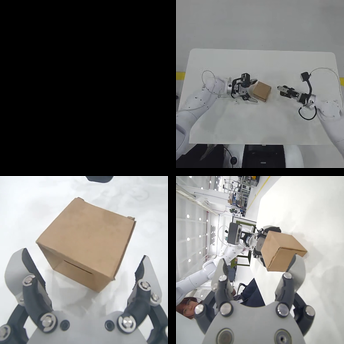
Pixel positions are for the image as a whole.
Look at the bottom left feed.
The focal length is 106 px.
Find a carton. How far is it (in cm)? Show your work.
Location: (88, 247)
Opposite edges: (47, 227), (122, 258)
Span in the image = √((122 - 47)² + (258 - 227)²) = 81 px
Actual span ≈ 7.9 cm
Depth = focal length × actual span / span in the image = 106 × 7.9 / 81 = 10.3 cm
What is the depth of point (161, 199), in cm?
29.6
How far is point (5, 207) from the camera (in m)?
0.225
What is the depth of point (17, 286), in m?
0.072
